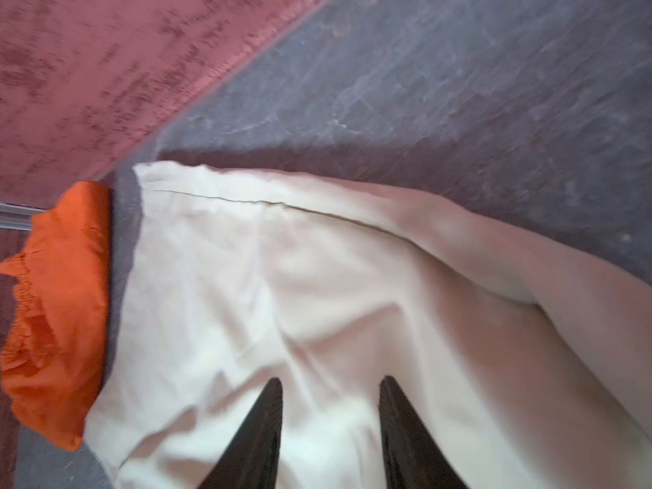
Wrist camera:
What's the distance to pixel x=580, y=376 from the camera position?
~110 mm
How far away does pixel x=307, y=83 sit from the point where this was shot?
~207 mm
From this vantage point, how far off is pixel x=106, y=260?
~346 mm
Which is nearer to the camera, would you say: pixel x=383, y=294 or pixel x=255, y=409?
pixel x=255, y=409
